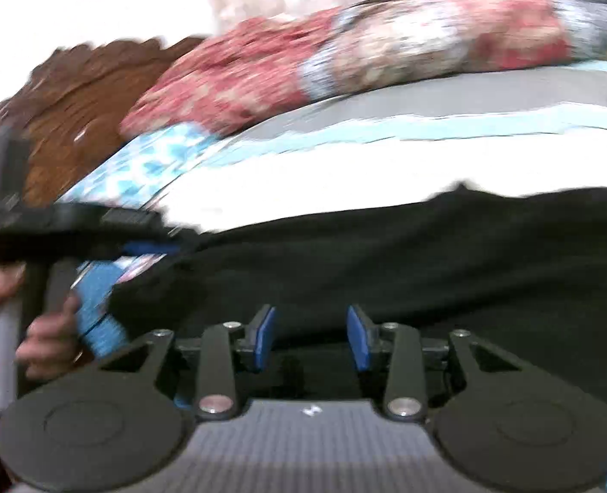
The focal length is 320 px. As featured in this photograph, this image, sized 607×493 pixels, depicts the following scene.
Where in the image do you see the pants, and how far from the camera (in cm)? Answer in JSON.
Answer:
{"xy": [446, 253], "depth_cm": 22.0}

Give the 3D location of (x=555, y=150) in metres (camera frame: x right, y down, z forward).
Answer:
(0.287, -0.108, 0.269)

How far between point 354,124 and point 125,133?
2.765 ft

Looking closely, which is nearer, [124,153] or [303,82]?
[303,82]

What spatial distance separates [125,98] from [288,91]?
675 millimetres

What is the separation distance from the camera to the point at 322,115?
2.161ft

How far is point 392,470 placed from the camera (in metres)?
0.040

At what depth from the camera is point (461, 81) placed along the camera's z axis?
52.0 cm

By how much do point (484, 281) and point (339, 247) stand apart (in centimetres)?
12.9

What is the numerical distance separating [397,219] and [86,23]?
4.592ft

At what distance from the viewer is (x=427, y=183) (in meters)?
0.333

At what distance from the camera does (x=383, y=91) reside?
0.622 metres

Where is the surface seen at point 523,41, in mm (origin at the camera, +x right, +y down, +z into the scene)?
(438, -407, 424)

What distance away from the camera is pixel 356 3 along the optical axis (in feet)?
2.510

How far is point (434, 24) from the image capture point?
51.4cm

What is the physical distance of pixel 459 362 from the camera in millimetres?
70

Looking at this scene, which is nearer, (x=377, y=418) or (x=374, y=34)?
(x=377, y=418)

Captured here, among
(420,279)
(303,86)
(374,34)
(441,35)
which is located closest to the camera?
(420,279)
